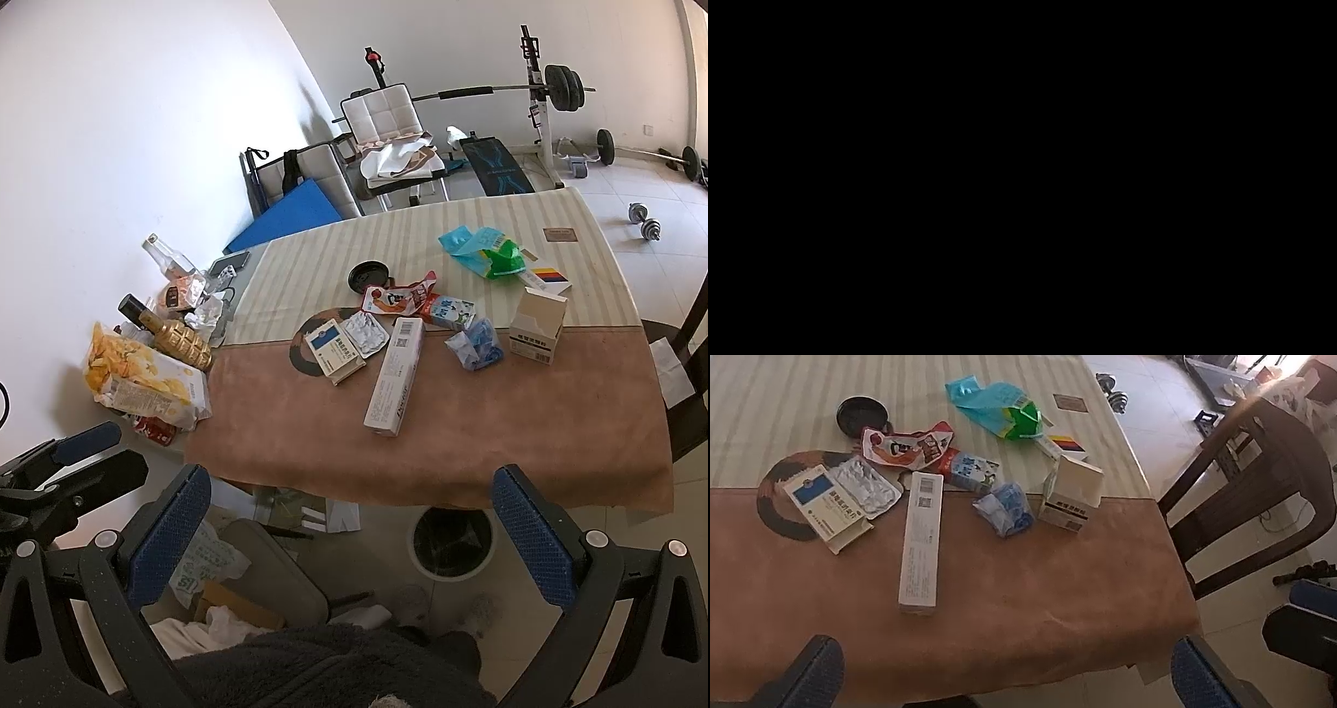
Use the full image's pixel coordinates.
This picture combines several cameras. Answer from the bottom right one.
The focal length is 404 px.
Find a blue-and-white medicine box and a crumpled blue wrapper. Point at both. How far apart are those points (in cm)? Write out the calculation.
Blue-and-white medicine box: pixel (826, 508), depth ≈ 54.2 cm
Crumpled blue wrapper: pixel (1005, 508), depth ≈ 60.7 cm
Offset in the image plane ≈ 25.9 cm
Depth offset = 60.7 - 54.2 = 6.5 cm
Total distance = √(offset in the image plane² + depth offset²) = √(25.9² + 6.5²) = 26.7 cm
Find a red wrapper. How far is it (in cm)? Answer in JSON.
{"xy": [906, 447], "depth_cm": 64.0}
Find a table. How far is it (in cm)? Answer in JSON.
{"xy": [756, 599], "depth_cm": 44.7}
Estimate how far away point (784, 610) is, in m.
0.454
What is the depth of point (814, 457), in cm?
59.0
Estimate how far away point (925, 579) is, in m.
0.506
